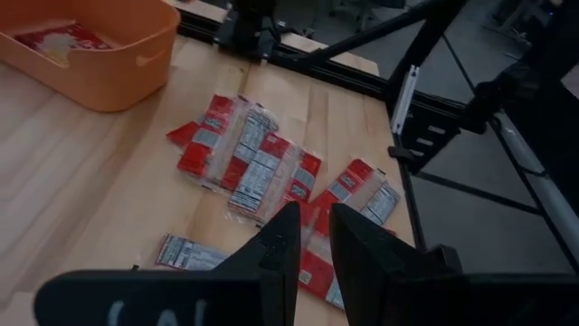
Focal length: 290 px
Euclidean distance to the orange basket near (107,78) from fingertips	40.5 cm
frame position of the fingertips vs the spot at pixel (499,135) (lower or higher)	lower
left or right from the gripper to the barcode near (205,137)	left
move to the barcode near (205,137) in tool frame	13.9 cm to the left, 5.3 cm down, 32.7 cm forward
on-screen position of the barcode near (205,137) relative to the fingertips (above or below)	above
